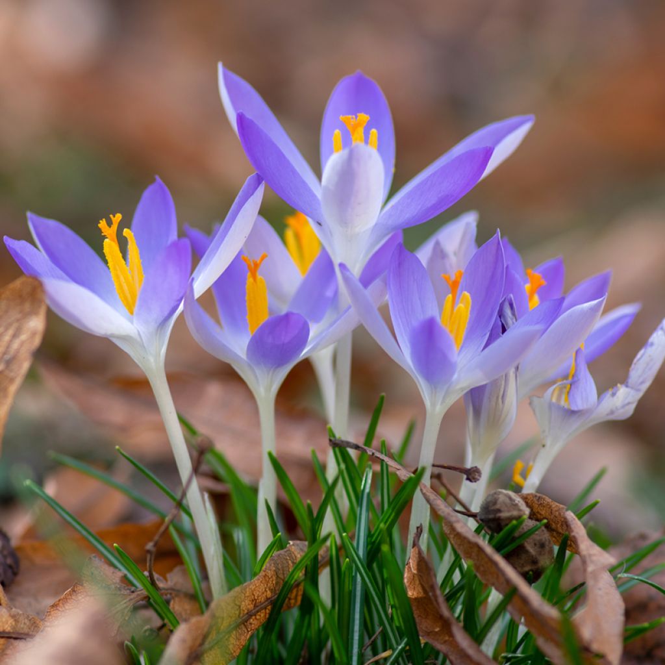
Prompt: How long is the twig at <175, 510> in actual size? Report lengths in cm.
Response: roughly 2.3 centimetres

Prompt: What size is the white flower stem at <189, 481> along its longest edge? Report lengths in cm.
Response: roughly 3.9 centimetres

Prompt: Please give distance of the crocus bloom opening at <360, 165> from the white flower stem at <189, 481>. Report lengths in cm.
Response: roughly 5.7 centimetres

Prompt: The white flower stem at <189, 481> is how far from the camera? Report lengths in cm.
Response: roughly 19.7 centimetres

